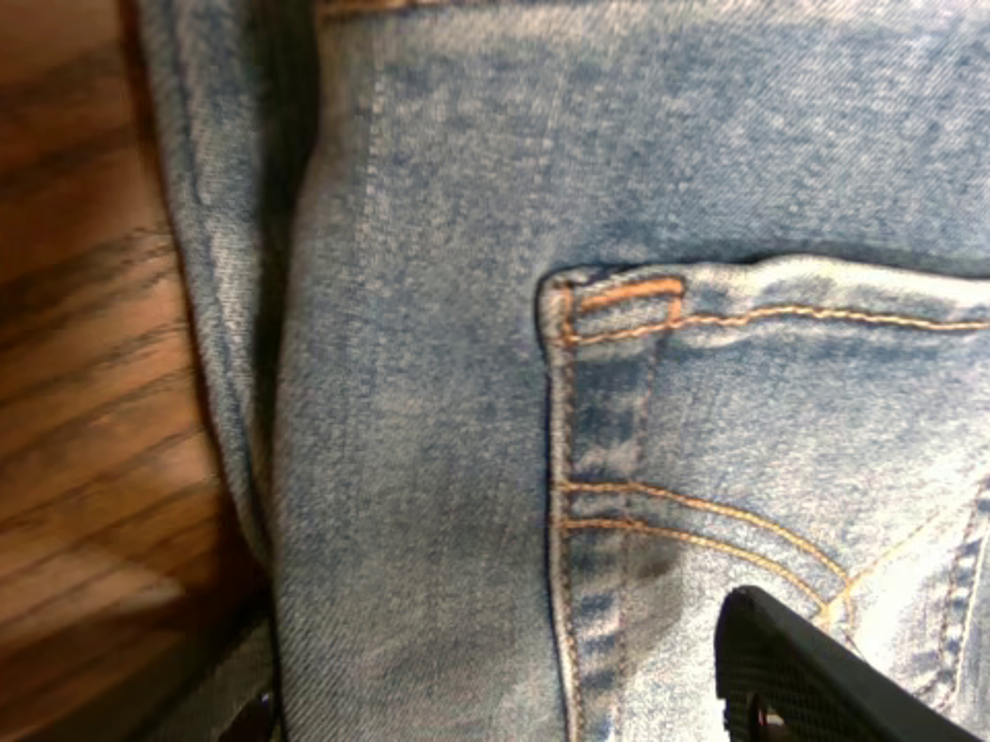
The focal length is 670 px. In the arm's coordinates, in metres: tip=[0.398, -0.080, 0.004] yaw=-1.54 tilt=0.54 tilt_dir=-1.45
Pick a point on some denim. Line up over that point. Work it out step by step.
Denim: at (729, 285)
Going straight down, the gripper lands at: (493, 585)
Offset right in the picture: about 0.038 m
Offset up in the picture: about 0.041 m
Picture right, in the arm's axes = (cos(yaw), sin(yaw)) = (cos(-1.54), sin(-1.54)) = (0.031, -1.000)
Picture up, in the arm's axes = (-sin(yaw), cos(yaw)) = (1.000, 0.031)
Move = offset right * picture right + offset up * picture up = 0.038 * (0.031, -1.000) + 0.041 * (1.000, 0.031) = (0.042, -0.037) m
New position = tip + move = (0.398, -0.080) + (0.042, -0.037) = (0.440, -0.117) m
Length of the move = sqrt(0.042^2 + (-0.037)^2) = 0.056 m
Lined up to begin with (within 0.02 m)? 0.056 >= 0.02, so no
